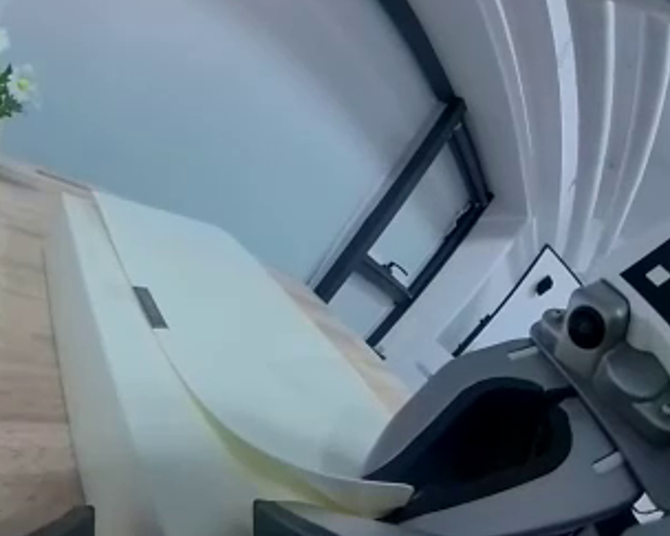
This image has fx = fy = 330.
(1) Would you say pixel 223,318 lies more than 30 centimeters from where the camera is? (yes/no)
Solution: no
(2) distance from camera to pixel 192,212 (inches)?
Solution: approx. 41.5 inches
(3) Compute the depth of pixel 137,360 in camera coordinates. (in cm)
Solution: approx. 11.1 centimeters
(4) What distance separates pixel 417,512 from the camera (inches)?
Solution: approx. 4.3 inches
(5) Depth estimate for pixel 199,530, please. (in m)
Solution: approx. 0.079 meters
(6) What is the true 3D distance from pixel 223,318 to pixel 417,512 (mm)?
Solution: approx. 130 millimeters
